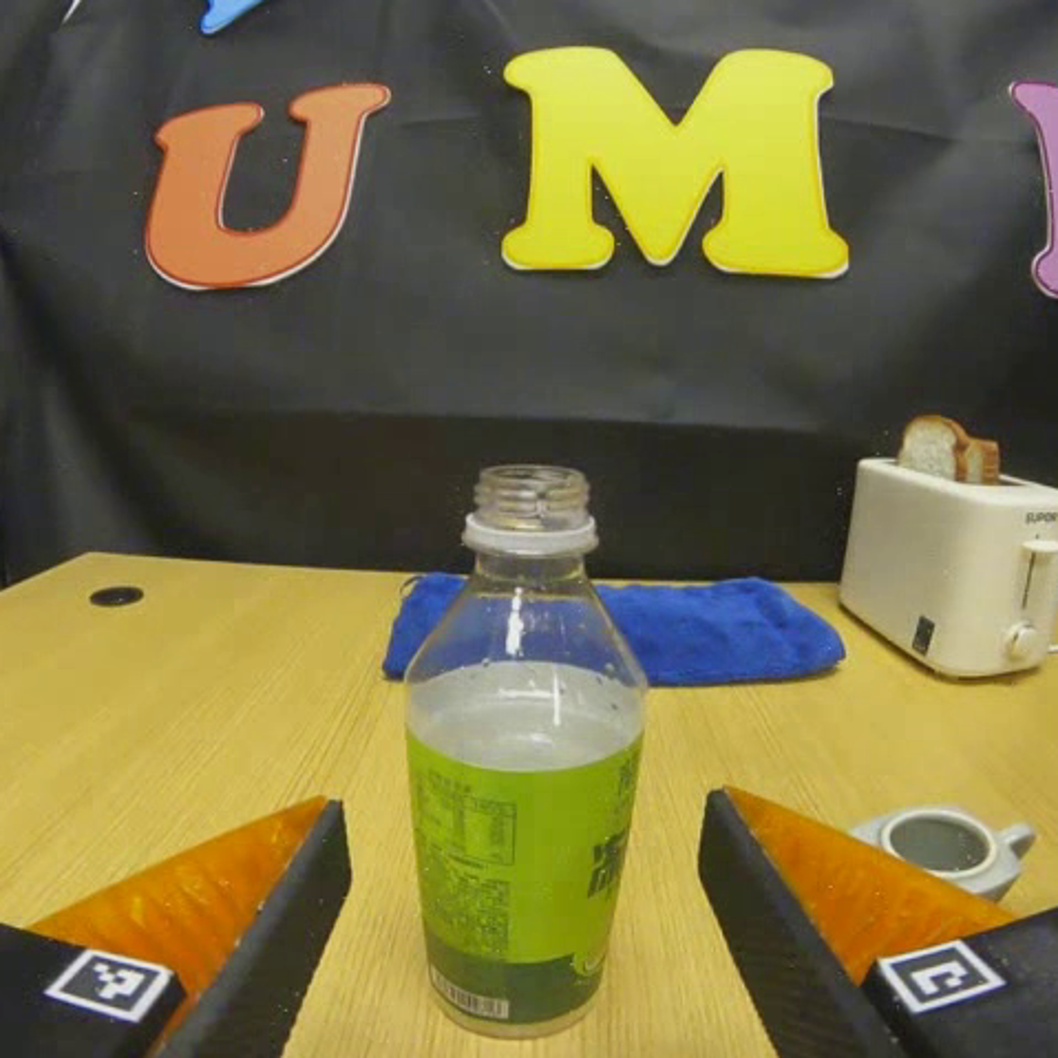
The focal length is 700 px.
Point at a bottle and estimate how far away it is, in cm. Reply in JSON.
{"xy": [522, 752], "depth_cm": 13.8}
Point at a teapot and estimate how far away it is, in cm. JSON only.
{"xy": [950, 844], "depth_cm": 19.0}
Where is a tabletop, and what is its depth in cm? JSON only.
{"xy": [34, 732], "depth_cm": 32.8}
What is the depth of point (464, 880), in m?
0.15
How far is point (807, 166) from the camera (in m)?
0.56
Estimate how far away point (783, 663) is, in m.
0.45
